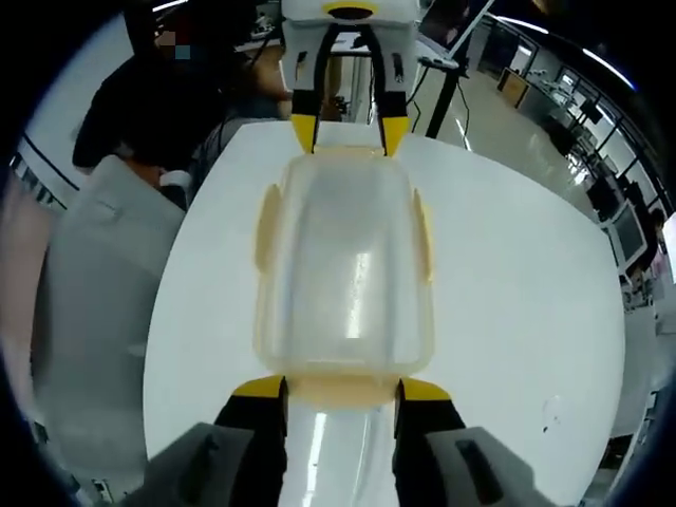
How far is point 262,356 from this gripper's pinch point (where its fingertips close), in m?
0.121

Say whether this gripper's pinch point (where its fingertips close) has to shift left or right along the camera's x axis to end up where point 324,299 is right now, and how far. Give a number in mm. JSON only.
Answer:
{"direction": "left", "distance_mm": 23}

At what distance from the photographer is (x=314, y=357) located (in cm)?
16.7

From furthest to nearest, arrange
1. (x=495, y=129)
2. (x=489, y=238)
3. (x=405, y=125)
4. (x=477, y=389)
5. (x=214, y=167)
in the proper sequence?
1. (x=495, y=129)
2. (x=214, y=167)
3. (x=489, y=238)
4. (x=477, y=389)
5. (x=405, y=125)

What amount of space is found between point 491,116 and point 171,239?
128.70 inches

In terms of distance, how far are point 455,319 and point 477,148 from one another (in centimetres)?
199.5

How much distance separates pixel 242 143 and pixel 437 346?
43.3 cm

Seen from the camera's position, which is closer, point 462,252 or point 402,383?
point 402,383

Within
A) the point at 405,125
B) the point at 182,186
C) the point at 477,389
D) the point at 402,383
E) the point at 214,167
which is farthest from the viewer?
the point at 182,186

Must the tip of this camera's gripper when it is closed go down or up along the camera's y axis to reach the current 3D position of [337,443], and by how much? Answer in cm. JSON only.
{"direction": "down", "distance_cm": 12.0}

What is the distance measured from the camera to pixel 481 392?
0.193m

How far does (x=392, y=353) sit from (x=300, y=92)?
0.731 ft

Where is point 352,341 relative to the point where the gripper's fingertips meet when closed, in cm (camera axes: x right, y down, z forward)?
(-0.1, 0.2, 4.3)

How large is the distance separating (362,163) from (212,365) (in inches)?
9.99

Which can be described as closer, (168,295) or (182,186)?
(168,295)

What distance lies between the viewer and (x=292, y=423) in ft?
0.597

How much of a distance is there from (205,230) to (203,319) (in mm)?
119

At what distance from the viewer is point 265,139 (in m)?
0.326

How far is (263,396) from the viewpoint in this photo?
80 mm

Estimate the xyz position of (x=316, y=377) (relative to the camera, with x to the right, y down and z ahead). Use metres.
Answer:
(-0.012, 0.056, 0.105)

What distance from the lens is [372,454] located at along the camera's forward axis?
0.559ft

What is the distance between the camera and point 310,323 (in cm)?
17.5

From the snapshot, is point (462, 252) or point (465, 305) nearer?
point (465, 305)

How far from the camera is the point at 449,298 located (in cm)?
23.4

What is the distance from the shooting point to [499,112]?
1.923 m

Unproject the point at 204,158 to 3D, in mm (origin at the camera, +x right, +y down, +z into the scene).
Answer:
(-432, -356, 552)

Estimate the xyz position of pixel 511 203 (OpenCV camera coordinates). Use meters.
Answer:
(0.311, -0.120, 0.300)
